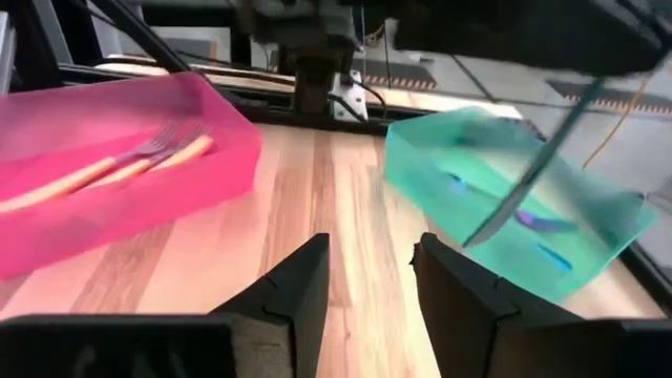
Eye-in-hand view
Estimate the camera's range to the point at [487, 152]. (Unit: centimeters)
Approx. 48 cm

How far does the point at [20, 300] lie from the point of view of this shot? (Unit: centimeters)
Approx. 25 cm

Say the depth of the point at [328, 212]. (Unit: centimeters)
Approx. 38 cm

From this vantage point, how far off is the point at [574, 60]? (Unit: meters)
Approx. 0.10 m

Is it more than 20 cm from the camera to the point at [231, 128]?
Yes

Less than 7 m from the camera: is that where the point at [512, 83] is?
Yes

